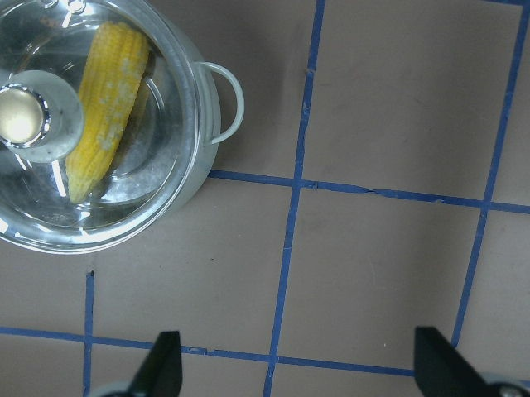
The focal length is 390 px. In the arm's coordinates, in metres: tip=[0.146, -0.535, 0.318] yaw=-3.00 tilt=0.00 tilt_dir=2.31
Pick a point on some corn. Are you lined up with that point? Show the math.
Corn: at (118, 54)
Spot straight below the gripper: (276, 215)
Gap right in the image: about -0.146 m
Gap up in the image: about 0.173 m
Image right, in the arm's axes = (cos(yaw), sin(yaw)) = (cos(-3.00), sin(-3.00)) = (-0.990, -0.141)
Image up, in the arm's axes = (-sin(yaw), cos(yaw)) = (0.141, -0.990)
Move = gap right * image right + gap up * image up = -0.146 * (-0.990, -0.141) + 0.173 * (0.141, -0.990) = (0.169, -0.151) m
Target = tip + move = (0.146, -0.535) + (0.169, -0.151) = (0.315, -0.686) m
Length of the move = sqrt(0.169^2 + (-0.151)^2) = 0.227 m
Lined up (within 0.02 m)? 0.227 >= 0.02, so no
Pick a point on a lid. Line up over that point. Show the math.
Lid: at (46, 35)
Spot straight below the gripper: (276, 215)
Gap right in the image: about -0.224 m
Gap up in the image: about 0.200 m
Image right, in the arm's axes = (cos(yaw), sin(yaw)) = (cos(-3.00), sin(-3.00)) = (-0.990, -0.141)
Image up, in the arm's axes = (-sin(yaw), cos(yaw)) = (0.141, -0.990)
Move = gap right * image right + gap up * image up = -0.224 * (-0.990, -0.141) + 0.200 * (0.141, -0.990) = (0.250, -0.166) m
Target = tip + move = (0.146, -0.535) + (0.250, -0.166) = (0.396, -0.701) m
Length of the move = sqrt(0.250^2 + (-0.166)^2) = 0.300 m
Lined up before moving (within 0.02 m)? 0.300 >= 0.02, so no
